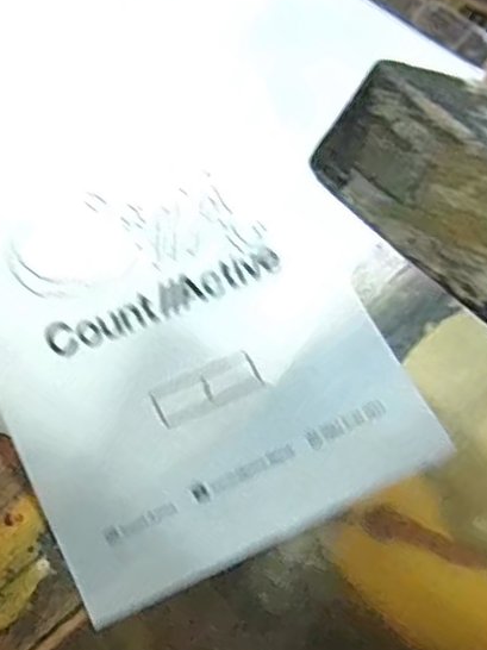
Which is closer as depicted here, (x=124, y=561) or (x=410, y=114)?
(x=410, y=114)

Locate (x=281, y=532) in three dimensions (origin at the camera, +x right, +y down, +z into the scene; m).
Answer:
(0.025, 0.136, 0.461)

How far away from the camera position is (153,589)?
1.446 ft

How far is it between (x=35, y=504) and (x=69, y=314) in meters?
0.130

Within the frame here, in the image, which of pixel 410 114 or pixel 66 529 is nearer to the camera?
pixel 410 114

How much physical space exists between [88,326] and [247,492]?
15.6 cm

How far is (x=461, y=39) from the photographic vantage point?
2.322ft

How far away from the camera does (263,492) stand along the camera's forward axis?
0.475m

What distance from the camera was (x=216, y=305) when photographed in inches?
20.66

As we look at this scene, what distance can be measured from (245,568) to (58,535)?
4.85 inches

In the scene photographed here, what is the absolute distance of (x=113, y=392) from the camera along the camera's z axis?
19.21 inches

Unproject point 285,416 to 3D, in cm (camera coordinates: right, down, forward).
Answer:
(2.9, 6.4, 50.3)

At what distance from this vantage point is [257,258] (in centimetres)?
54.4

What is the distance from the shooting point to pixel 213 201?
547 mm

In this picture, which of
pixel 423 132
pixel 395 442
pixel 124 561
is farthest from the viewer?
pixel 395 442

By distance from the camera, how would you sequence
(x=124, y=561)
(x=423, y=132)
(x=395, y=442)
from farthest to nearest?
(x=395, y=442), (x=124, y=561), (x=423, y=132)

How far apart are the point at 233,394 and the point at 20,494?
0.528 ft

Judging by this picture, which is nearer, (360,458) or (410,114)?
(410,114)

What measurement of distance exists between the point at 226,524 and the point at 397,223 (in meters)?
0.328

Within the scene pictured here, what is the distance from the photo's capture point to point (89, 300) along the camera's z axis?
1.627 ft

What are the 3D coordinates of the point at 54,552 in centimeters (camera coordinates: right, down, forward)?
(-12.1, 14.6, 44.2)

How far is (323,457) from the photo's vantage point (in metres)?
0.490

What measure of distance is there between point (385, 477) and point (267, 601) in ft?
0.374
